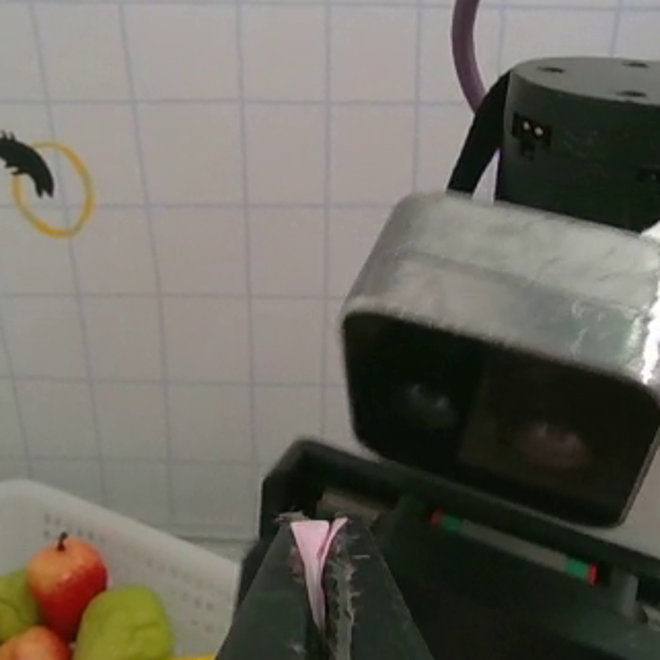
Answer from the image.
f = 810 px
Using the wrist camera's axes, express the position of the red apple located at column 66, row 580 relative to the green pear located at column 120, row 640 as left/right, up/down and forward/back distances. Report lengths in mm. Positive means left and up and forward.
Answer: (41, 28, 26)
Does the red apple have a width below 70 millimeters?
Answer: yep
